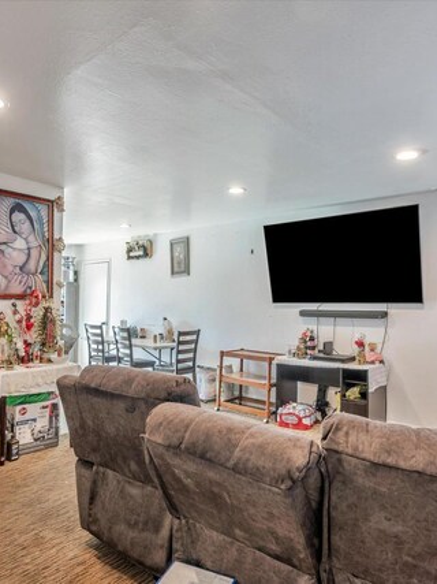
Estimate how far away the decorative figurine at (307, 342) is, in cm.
471.9
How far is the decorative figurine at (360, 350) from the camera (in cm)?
435.2
